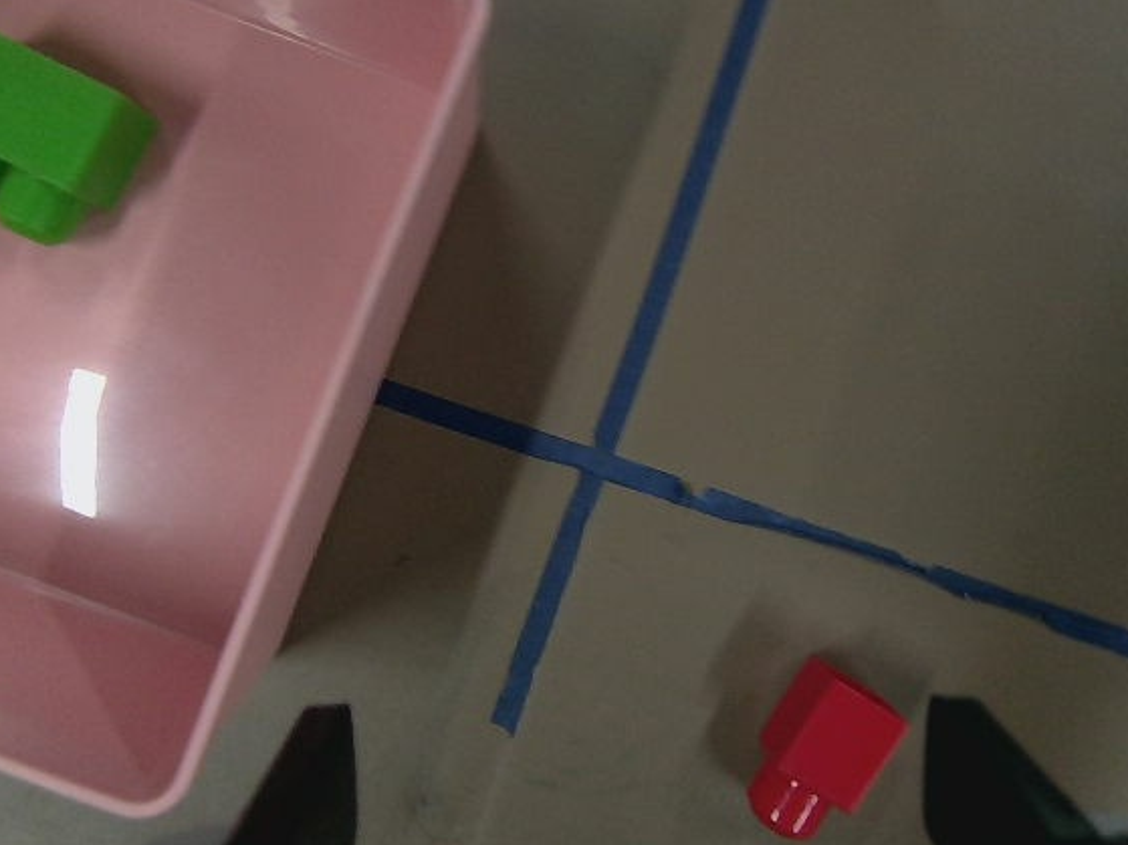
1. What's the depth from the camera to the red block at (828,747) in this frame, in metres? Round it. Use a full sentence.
Seen from the camera, the red block at (828,747) lies at a depth of 0.32 m.
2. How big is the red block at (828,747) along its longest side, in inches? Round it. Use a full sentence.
Measured end to end, the red block at (828,747) is approximately 2 in.
